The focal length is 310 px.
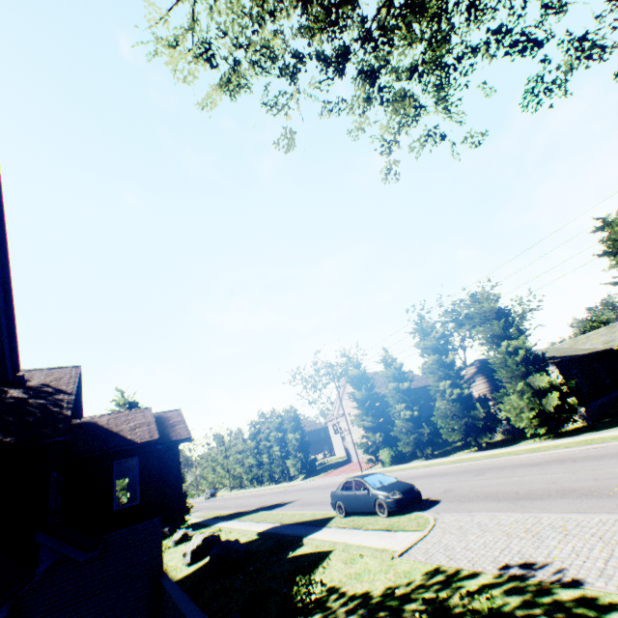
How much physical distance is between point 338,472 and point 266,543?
25957 mm

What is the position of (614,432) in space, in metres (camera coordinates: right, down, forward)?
(15.93, 6.42, 16.11)

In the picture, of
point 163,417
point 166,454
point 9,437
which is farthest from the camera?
point 163,417

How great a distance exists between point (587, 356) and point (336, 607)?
30.7 metres

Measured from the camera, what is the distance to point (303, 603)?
7.88m

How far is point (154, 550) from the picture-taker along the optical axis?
45.5 feet

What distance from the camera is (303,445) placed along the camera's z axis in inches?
1845

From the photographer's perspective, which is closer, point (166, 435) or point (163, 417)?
point (166, 435)

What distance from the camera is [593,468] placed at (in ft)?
37.9

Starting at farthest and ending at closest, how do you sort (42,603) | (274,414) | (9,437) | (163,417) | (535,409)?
1. (274,414)
2. (535,409)
3. (163,417)
4. (42,603)
5. (9,437)

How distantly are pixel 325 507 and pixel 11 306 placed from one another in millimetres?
20334

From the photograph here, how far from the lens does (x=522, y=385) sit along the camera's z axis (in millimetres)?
20969

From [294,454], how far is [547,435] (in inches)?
1311

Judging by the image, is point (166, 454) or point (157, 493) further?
point (166, 454)

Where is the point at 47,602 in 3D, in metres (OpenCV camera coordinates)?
(-9.95, 11.16, 11.77)

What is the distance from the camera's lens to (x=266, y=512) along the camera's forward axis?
2416 cm

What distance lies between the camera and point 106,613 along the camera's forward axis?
1232 cm

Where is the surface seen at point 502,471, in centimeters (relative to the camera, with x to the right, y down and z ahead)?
(954, 802, 1523)

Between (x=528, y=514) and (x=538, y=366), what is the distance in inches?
615

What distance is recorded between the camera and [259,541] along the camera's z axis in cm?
1631

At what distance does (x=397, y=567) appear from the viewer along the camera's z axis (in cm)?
829

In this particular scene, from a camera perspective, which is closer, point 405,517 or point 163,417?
point 405,517

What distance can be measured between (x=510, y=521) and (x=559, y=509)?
1404mm
